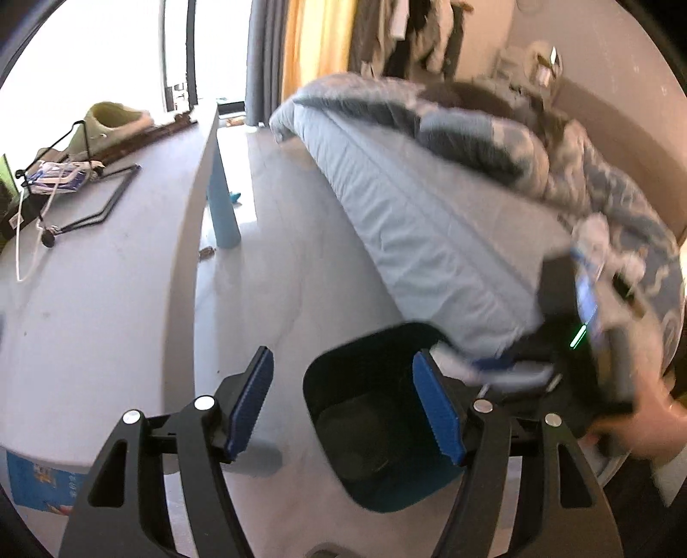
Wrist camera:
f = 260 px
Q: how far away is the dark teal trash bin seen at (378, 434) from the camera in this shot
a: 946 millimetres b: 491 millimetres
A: b
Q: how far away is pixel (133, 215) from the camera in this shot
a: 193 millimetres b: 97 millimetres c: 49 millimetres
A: a
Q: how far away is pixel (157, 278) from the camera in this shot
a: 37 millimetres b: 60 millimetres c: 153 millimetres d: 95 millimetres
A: c
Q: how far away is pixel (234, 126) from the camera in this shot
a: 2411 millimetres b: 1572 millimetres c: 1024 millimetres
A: b
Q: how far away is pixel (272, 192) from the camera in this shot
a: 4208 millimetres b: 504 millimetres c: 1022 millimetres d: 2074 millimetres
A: c
